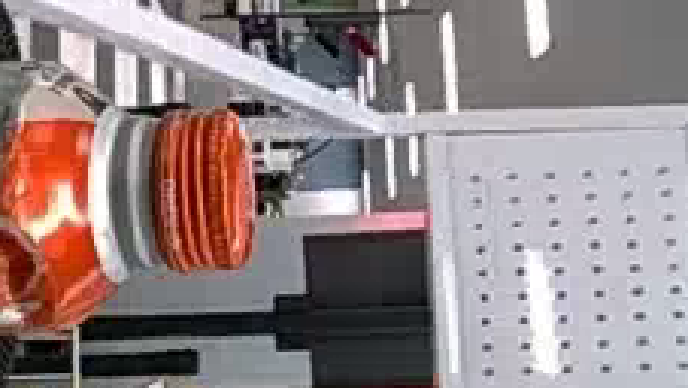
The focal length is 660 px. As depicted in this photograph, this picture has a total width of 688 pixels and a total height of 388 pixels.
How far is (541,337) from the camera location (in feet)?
1.470

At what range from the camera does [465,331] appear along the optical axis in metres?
0.444

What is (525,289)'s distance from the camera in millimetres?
451

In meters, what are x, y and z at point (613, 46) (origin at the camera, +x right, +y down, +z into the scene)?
(1.288, -0.713, 3.389)

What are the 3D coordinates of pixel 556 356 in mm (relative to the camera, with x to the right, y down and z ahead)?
(136, 106, 448)

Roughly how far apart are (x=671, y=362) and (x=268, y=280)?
1690 mm

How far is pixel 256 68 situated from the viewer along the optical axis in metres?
0.332

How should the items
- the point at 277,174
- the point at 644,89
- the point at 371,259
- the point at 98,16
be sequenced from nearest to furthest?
1. the point at 98,16
2. the point at 371,259
3. the point at 644,89
4. the point at 277,174

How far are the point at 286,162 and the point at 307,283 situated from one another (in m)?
7.202

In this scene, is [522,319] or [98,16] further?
[522,319]

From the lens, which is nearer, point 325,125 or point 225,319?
point 325,125

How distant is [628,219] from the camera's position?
467mm

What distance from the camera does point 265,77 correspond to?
0.339 metres

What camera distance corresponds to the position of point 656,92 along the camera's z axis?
3035 millimetres

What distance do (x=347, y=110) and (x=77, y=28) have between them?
19.9 cm

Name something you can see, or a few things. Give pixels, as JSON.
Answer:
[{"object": "orange bottle", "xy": [50, 210]}]

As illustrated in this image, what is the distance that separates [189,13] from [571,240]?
6.153 meters

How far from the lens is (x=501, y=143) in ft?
1.528
